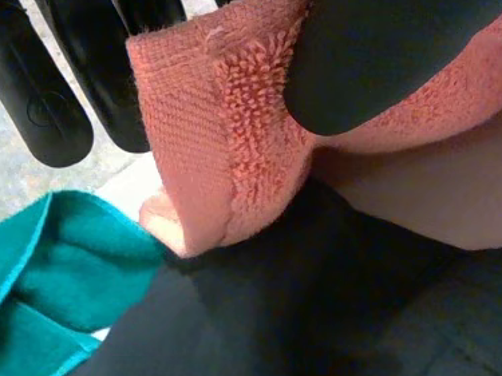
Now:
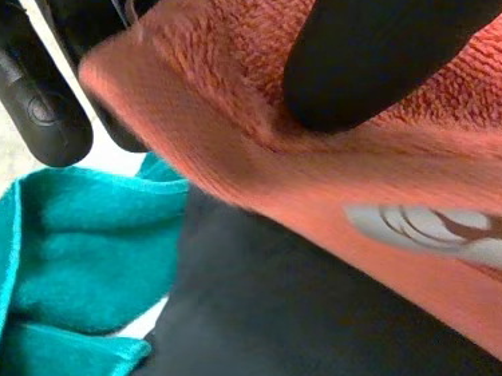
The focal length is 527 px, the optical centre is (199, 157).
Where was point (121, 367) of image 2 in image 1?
[79, 354]
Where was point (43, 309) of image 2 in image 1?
[37, 296]
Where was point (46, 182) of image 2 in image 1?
[71, 201]
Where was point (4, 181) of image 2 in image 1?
[39, 191]
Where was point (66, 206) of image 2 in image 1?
[80, 226]
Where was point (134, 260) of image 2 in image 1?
[117, 283]
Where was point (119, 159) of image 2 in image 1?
[136, 205]
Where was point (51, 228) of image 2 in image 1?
[64, 238]
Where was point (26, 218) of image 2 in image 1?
[47, 223]
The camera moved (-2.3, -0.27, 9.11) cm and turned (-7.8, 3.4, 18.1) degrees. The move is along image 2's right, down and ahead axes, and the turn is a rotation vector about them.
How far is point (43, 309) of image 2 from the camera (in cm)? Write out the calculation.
In image 1: (37, 296)
Lens distortion: small
Without the rotation = (37, 296) rotated by (7.8, -3.4, -18.1) degrees = (48, 271)
Parallax in y = 271 - 309 = -38 px
Pixels from centre = 271 - 157 = 114 px
Depth = (focal length * move down - pixels from centre * move ahead) / parallax = (527 * (-0.27) - 114 * 9.11) / (-38) = (-142.29 - 1038.54) / (-38) = -1180.83 / (-38) = 31.1 cm
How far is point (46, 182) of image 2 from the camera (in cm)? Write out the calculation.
In image 1: (71, 201)
Lens distortion: small
Without the rotation = (71, 201) rotated by (7.8, -3.4, -18.1) degrees = (48, 173)
Parallax in y = 173 - 182 = -9 px, too small to triangulate
Depth by eye ≈ 35.6 cm
